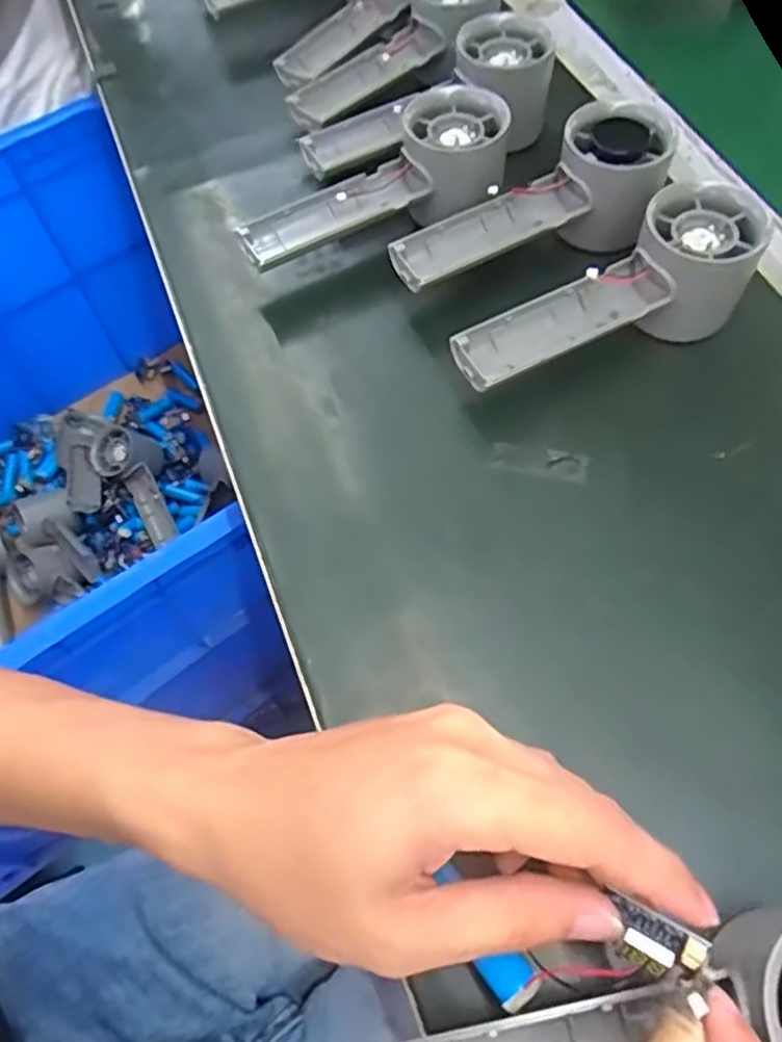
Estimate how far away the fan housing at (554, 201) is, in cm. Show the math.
Endpoints: (412, 293), (661, 113)
Real size ≈ 16.9 cm
Size in the image = √((661 − 412)² + (293 − 113)²) = 307 px
Focal length ≈ 720 px
Depth = focal length × real size / size in the image = 720 × 16.9 / 307 = 39.6 cm
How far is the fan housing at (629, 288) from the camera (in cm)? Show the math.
Endpoints: (477, 392), (754, 197)
Real size ≈ 16.8 cm
Size in the image = √((754 − 477)² + (392 − 197)²) = 339 px
Depth = focal length × real size / size in the image = 720 × 16.8 / 339 = 35.7 cm
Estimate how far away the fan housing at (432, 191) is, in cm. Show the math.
Endpoints: (261, 271), (503, 99)
Real size ≈ 17.0 cm
Size in the image = √((503 − 261)² + (271 − 99)²) = 297 px
Depth = focal length × real size / size in the image = 720 × 17.0 / 297 = 41.2 cm
